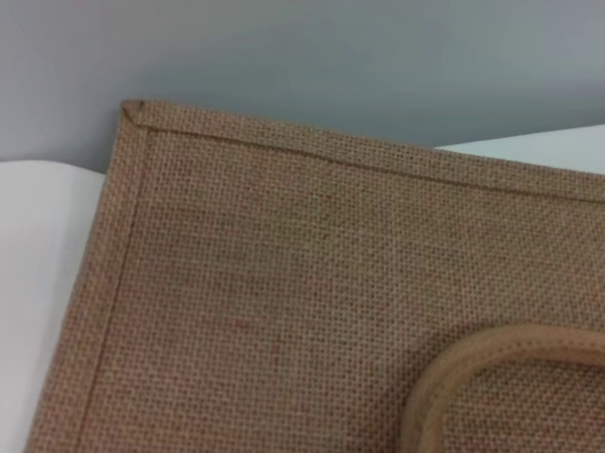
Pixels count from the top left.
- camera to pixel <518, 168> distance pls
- The camera is 23.9 centimetres from pixel <518, 168>.
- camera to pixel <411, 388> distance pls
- The camera is 18.8 centimetres from pixel <411, 388>.
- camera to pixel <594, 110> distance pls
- The camera is 28.6 centimetres from pixel <594, 110>.
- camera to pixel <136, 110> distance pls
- The camera is 22.6 centimetres from pixel <136, 110>.
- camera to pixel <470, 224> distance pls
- The camera is 22.4 centimetres from pixel <470, 224>.
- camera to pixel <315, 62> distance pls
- The camera is 23.0 centimetres from pixel <315, 62>.
